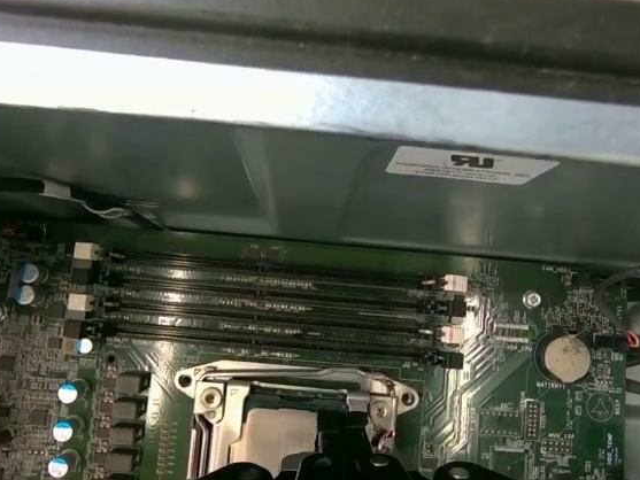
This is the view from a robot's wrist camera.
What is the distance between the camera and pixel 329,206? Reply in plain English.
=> From where the picture was taken, pixel 329,206 is about 0.135 metres away.
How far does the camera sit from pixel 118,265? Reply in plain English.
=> Measured from the camera, pixel 118,265 is 0.189 metres away.
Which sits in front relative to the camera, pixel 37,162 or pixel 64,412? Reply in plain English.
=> Looking at pixel 37,162 and pixel 64,412, the camera sits closer to pixel 37,162.
